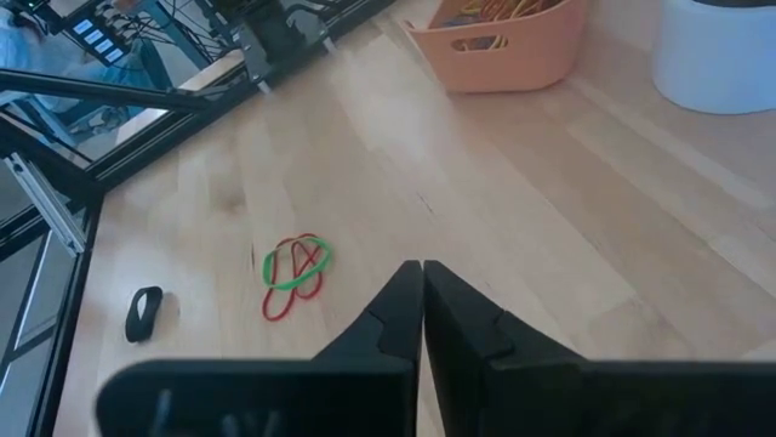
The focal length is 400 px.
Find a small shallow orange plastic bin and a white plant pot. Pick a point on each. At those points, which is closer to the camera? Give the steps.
Small shallow orange plastic bin: at (511, 44), depth ≈ 30.2 cm
White plant pot: at (720, 55), depth ≈ 23.3 cm
Comparison: 23.3 < 30.2
Answer: white plant pot
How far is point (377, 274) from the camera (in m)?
0.303
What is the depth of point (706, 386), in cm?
3.4
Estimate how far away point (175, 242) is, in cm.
44.0
